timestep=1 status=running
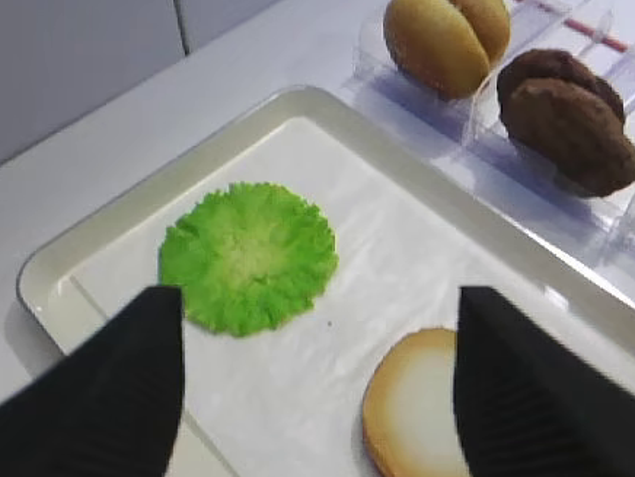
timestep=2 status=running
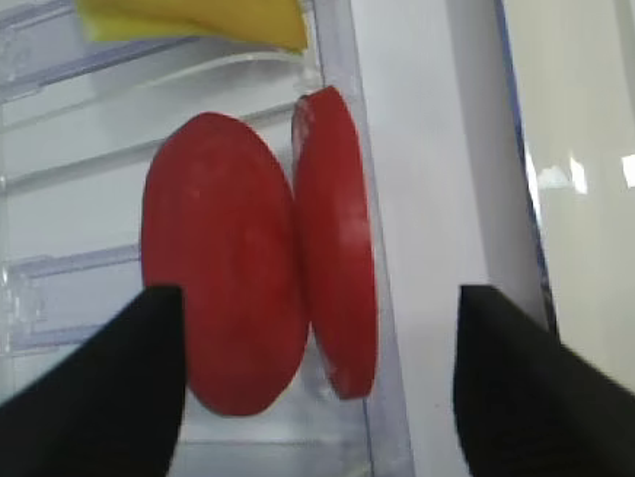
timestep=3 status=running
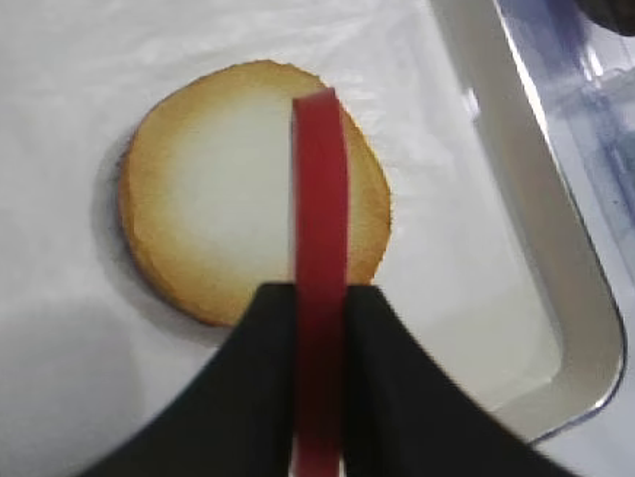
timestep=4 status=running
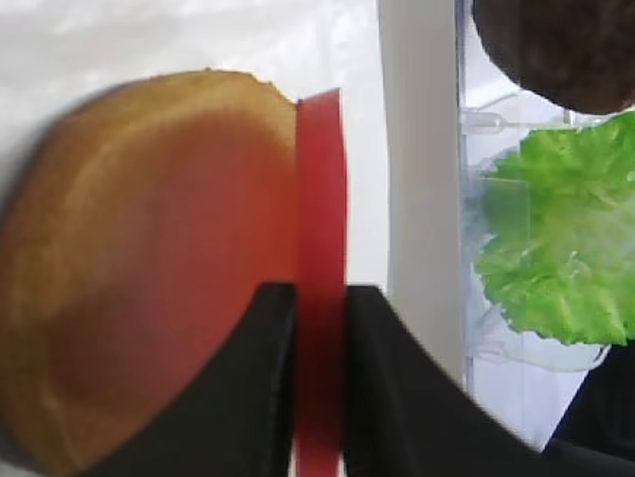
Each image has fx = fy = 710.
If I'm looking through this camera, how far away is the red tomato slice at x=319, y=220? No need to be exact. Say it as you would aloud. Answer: eleven centimetres
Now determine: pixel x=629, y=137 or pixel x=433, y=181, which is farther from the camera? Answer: pixel x=629, y=137
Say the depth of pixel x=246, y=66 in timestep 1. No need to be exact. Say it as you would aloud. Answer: fifty-eight centimetres
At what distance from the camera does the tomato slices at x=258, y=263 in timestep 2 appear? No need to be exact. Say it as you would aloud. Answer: twenty-one centimetres
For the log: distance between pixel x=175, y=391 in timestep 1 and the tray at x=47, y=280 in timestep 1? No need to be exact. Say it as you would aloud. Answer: thirty-eight centimetres
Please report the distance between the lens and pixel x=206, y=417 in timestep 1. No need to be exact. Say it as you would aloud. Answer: forty-one centimetres
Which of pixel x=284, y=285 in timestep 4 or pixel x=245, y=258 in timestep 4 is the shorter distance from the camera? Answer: pixel x=284, y=285 in timestep 4
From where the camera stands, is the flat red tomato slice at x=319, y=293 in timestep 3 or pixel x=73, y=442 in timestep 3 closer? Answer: the flat red tomato slice at x=319, y=293 in timestep 3
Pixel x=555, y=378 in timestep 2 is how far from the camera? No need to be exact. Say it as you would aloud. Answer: nine centimetres
